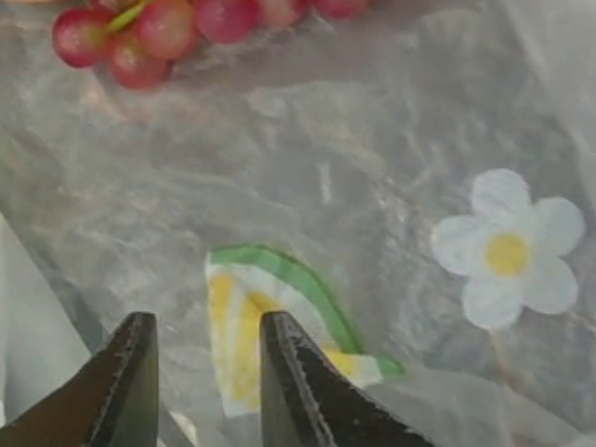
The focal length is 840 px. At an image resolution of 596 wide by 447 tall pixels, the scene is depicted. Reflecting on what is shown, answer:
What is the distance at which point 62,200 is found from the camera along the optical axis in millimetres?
263

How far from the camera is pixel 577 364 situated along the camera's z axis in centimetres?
22.3

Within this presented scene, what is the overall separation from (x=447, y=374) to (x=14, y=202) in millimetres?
146

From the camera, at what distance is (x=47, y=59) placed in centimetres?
27.2

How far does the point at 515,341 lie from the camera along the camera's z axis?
0.227 meters

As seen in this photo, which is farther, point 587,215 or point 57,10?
point 57,10

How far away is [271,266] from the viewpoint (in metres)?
0.243

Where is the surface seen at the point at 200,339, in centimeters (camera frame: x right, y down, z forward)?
(-2.9, 3.4, 24.5)

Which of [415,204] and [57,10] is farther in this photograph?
[57,10]

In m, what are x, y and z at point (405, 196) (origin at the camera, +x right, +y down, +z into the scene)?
(0.029, -0.008, 0.239)

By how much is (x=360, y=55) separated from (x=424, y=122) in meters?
0.028

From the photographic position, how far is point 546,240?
0.229 m

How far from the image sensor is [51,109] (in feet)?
0.882

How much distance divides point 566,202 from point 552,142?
0.67 inches

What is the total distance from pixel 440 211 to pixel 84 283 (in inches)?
4.34

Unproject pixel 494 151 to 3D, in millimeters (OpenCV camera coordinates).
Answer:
(53, -20, 236)

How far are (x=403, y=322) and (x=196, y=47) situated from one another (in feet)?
0.345

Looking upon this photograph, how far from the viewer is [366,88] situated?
24.6 centimetres

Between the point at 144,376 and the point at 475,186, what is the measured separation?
0.141 meters

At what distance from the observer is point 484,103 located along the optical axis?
239 millimetres
